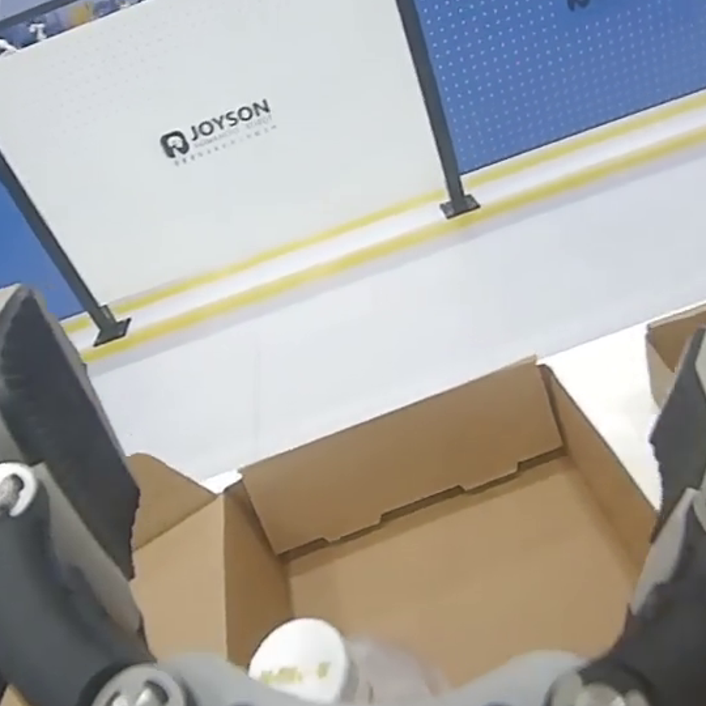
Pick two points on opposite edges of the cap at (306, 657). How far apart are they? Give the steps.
True size ≈ 2.8 cm
Endpoints: (263, 641), (357, 677)
Size in the image = √((357 − 263)² + (677 − 641)²) = 101 px
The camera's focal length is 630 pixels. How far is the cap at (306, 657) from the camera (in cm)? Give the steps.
Depth = focal length × true size / size in the image = 630 × 2.8 / 101 = 17.5 cm
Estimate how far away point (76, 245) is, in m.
2.369
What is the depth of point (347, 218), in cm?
249.3
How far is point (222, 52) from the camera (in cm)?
209.6
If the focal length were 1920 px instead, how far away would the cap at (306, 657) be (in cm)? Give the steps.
Depth = focal length × true size / size in the image = 1920 × 2.8 / 101 = 53.2 cm
